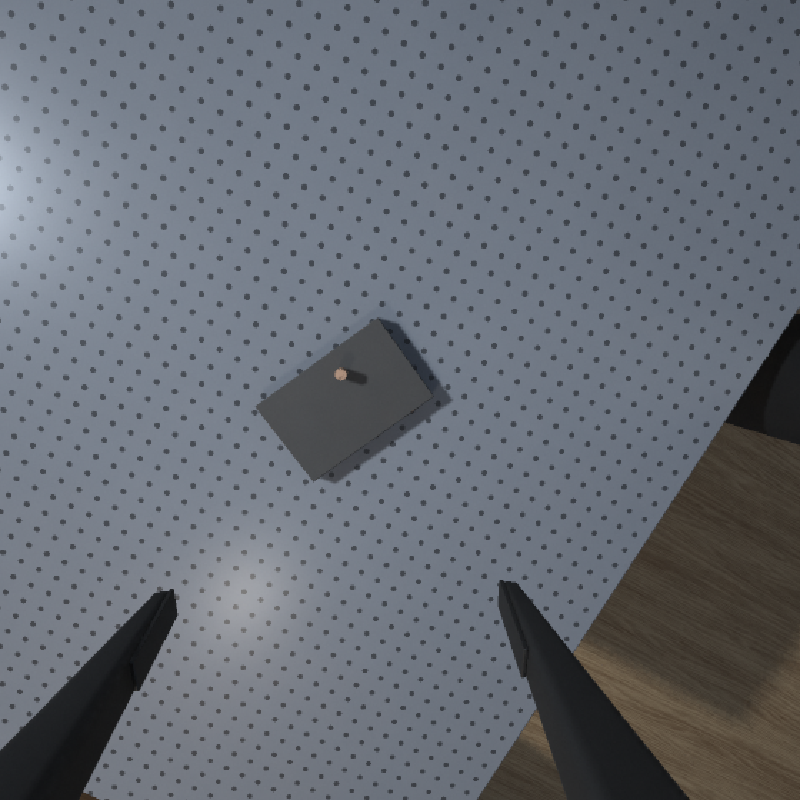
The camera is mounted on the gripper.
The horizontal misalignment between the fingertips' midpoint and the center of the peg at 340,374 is 4.2 centimeters.
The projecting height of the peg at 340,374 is 1.0 centimeters.
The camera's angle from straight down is 9°.
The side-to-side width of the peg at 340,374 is 0.6 centimeters.
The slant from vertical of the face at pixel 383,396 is 90°.
